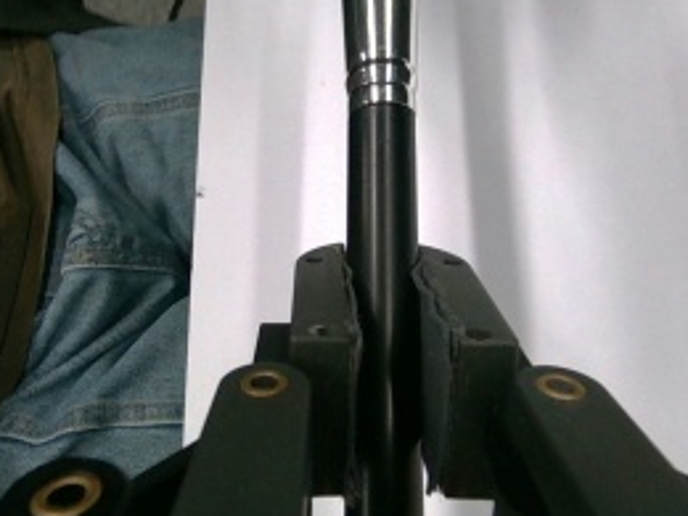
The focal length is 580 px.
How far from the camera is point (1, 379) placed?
10.44 inches

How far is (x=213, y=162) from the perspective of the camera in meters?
0.20

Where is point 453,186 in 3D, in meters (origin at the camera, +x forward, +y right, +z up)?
(0.188, 0.035, 0.023)

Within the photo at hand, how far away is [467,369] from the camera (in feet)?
0.24

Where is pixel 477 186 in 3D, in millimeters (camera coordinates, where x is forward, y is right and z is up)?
(187, 43, 23)

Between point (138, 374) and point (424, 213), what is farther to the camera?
point (138, 374)

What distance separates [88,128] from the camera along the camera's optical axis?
333mm

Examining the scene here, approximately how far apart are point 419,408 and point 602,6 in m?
0.18

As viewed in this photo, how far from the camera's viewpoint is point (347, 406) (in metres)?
0.08

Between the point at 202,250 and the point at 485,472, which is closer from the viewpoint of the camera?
the point at 485,472

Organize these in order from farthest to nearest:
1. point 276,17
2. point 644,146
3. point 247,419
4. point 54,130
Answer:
point 54,130, point 276,17, point 644,146, point 247,419

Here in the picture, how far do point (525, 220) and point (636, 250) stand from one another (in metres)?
0.03

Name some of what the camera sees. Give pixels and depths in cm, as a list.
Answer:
- brush (379, 263): 9.2 cm

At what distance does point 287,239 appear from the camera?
18.8 centimetres

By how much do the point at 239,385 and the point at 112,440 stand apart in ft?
0.74

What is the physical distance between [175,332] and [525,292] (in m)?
0.19

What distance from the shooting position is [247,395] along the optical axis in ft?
0.22

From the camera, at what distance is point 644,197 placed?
18.0cm
